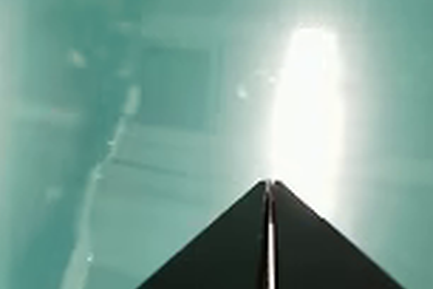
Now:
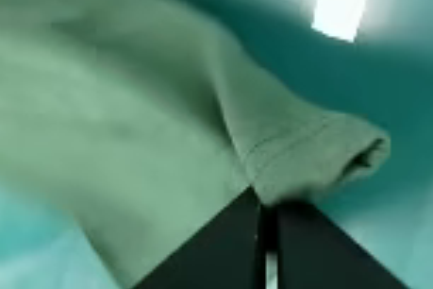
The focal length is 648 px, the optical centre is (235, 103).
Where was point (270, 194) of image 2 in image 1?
moved
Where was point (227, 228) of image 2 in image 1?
on the gripper
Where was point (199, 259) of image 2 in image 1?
on the gripper
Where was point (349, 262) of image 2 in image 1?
on the gripper
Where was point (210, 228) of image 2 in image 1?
on the gripper
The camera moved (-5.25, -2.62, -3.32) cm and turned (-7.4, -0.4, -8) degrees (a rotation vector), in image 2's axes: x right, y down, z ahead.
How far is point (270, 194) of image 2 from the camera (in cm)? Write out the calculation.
In image 1: it moved, so can't triangulate
Depth by eye ≈ 13.9 cm
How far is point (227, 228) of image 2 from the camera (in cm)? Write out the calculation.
In image 1: it moves with the camera, so can't triangulate
Depth by eye ≈ 13.5 cm
